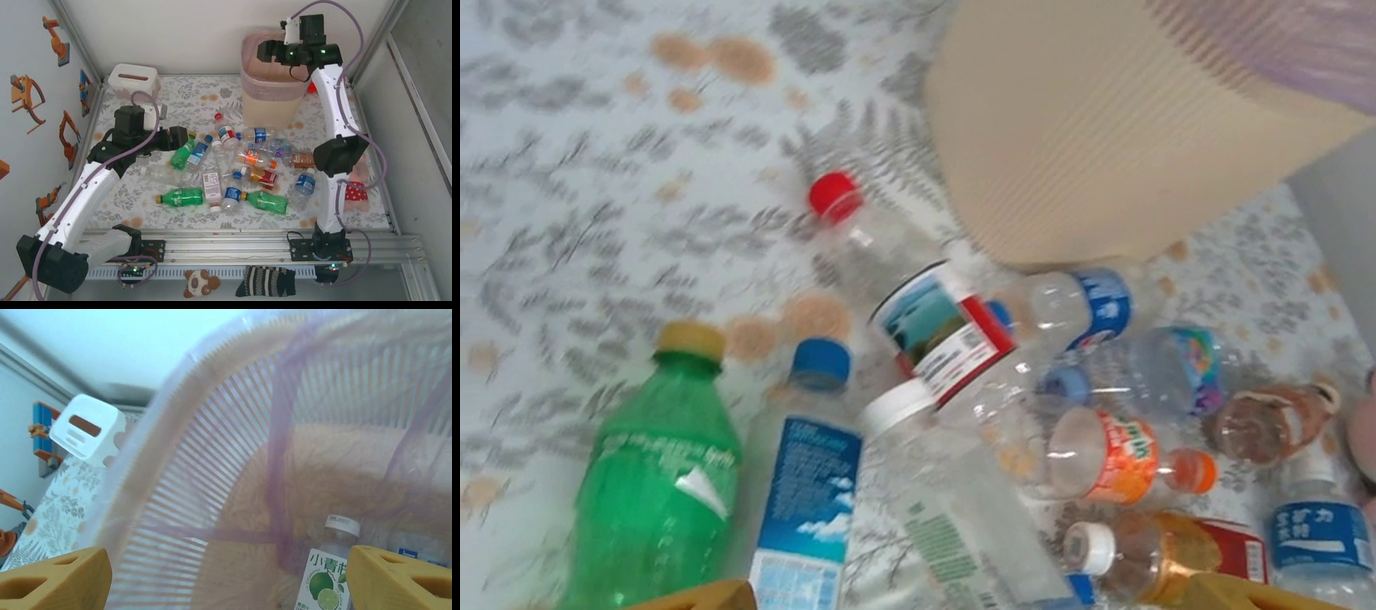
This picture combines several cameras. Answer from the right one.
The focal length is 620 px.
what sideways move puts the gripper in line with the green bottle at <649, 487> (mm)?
125 millimetres to the left

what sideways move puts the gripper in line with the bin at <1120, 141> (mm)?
85 millimetres to the right

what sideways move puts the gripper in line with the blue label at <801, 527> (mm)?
70 millimetres to the left

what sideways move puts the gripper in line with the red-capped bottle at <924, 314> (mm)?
22 millimetres to the left

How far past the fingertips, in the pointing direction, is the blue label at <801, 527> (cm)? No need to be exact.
14 centimetres

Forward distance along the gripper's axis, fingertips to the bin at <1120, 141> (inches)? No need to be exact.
12 inches

